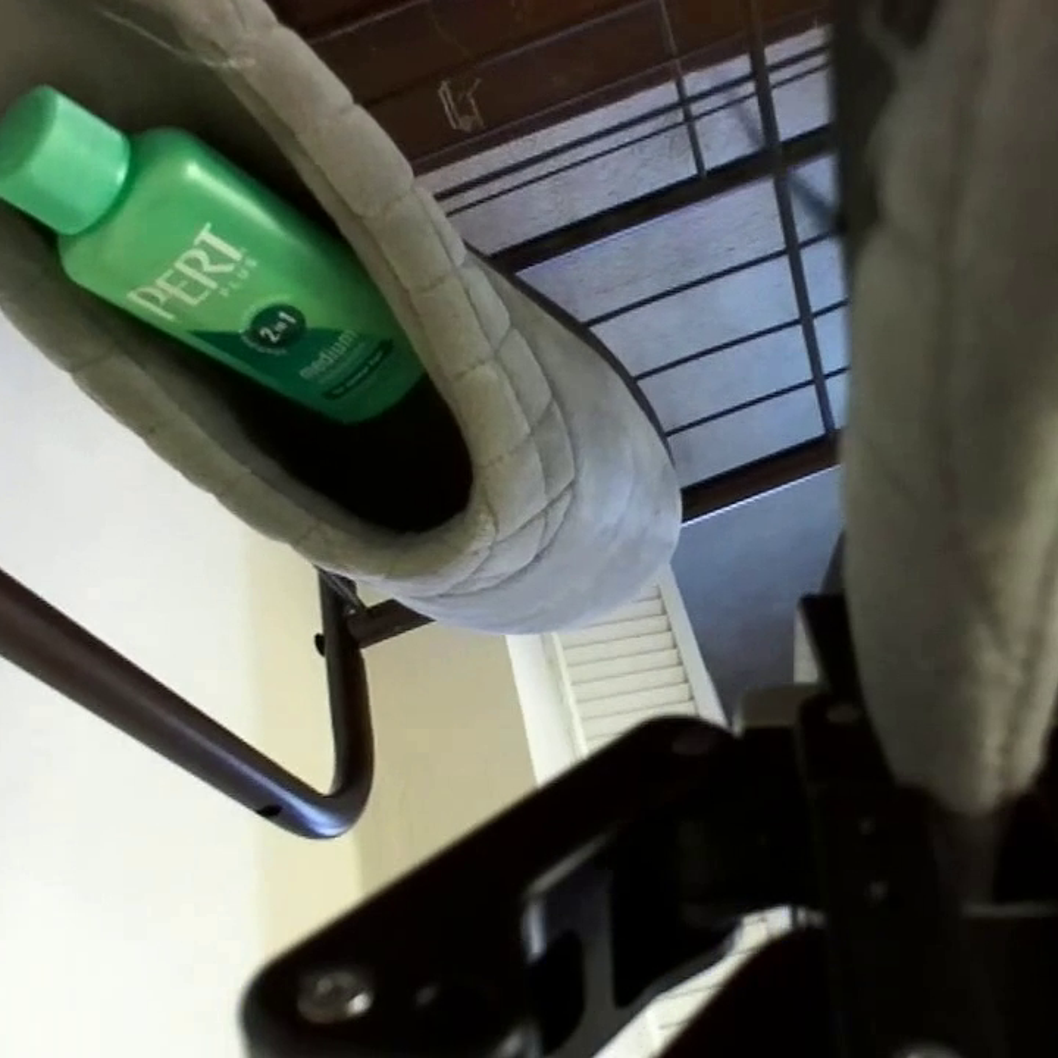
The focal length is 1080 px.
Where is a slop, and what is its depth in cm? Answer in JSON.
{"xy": [972, 369], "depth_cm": 9.7}
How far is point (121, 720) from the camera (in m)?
0.26
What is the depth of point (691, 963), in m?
0.12
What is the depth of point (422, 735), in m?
1.30
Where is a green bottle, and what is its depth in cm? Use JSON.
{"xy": [232, 274], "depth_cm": 22.4}
